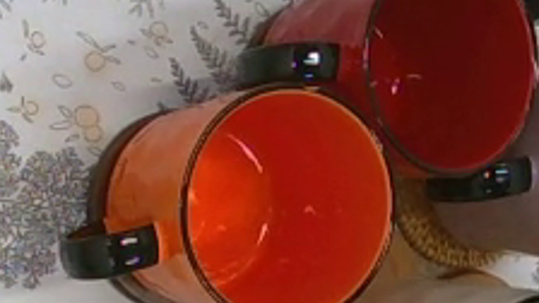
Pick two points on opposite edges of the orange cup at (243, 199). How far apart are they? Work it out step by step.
True size ≈ 11.2 cm
Endpoints: (109, 175), (391, 226)
Apparent size = √((391 − 109)² + (226 − 175)²) = 287 px
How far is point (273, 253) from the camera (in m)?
0.407
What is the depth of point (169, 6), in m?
0.415
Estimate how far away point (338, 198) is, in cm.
37.4
